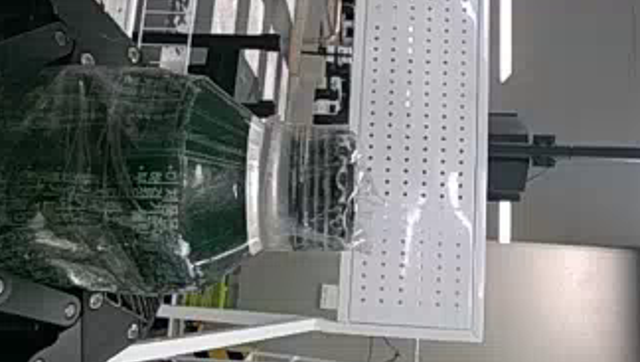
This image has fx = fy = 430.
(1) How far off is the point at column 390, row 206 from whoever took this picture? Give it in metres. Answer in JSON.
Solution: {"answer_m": 0.575}
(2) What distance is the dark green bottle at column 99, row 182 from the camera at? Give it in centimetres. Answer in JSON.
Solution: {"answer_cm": 9.7}
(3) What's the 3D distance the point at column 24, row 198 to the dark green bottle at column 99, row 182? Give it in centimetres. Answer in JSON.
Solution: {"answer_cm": 1.9}
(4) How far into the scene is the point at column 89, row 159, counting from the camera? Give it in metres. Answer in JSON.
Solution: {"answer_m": 0.099}
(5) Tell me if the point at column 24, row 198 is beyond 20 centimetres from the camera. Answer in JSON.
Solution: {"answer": false}
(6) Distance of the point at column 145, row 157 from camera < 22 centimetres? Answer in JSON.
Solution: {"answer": true}
